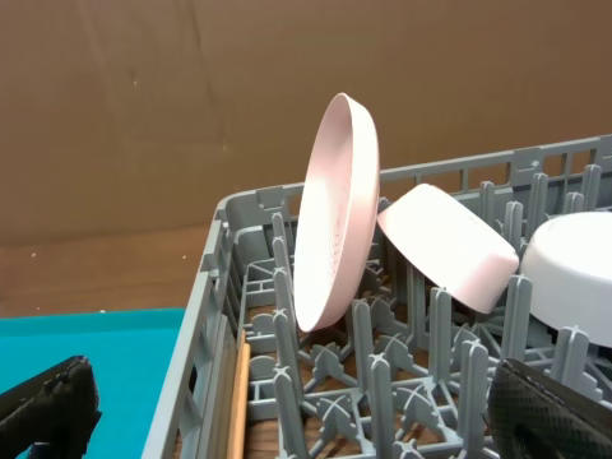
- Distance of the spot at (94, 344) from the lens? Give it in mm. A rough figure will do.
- 411mm
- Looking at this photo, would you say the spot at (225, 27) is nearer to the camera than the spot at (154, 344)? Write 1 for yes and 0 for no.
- 0
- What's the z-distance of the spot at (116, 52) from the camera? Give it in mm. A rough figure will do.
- 542mm
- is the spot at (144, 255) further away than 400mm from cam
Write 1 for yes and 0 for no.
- 1
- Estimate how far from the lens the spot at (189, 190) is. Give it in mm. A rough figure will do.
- 625mm
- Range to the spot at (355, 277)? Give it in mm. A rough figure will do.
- 256mm
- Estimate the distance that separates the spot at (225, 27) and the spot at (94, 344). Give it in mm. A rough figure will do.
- 409mm
